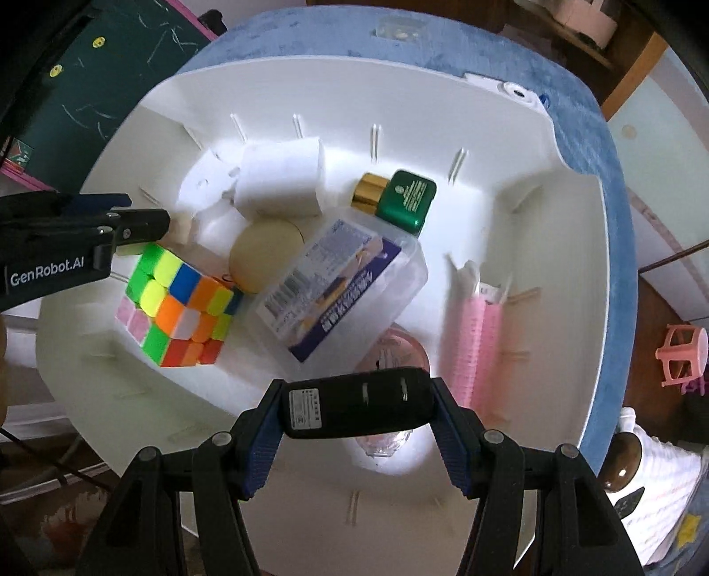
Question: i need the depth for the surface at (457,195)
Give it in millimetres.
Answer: The camera is 175 millimetres from the surface at (457,195).

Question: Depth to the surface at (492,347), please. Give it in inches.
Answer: 5.4 inches, roughly.

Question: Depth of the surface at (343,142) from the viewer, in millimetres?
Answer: The surface at (343,142) sits about 171 millimetres away.

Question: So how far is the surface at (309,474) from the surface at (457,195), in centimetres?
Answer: Looks like 21.4 centimetres.

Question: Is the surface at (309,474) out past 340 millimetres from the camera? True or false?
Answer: False

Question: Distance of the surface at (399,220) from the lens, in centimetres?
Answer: Estimated at 13.6 centimetres.

